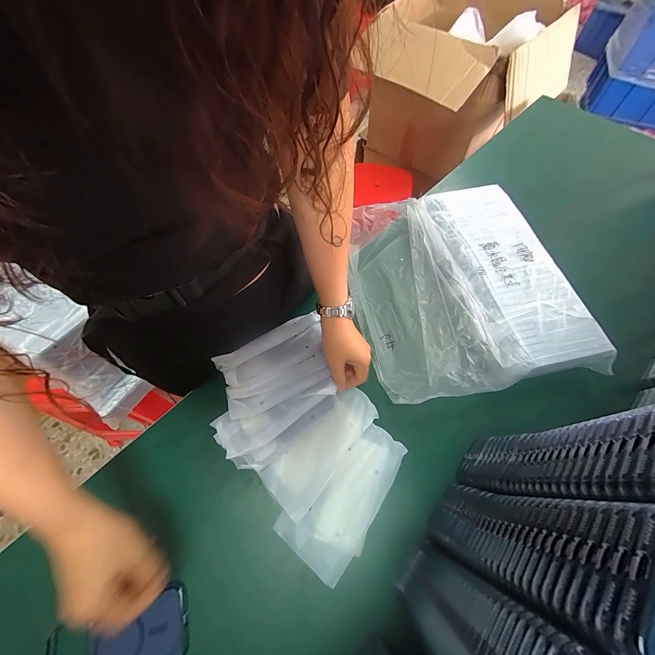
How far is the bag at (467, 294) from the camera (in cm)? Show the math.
Edges: (373, 368), (605, 332)
Real size: about 42.4 cm
Apparent size = sqrt((605 - 373)^2 + (368 - 332)^2) = 235 px
Focal length: about 290 px
Distance from the camera = focal length * real size / apparent size = 290 * 42.4 / 235 = 52.3 cm
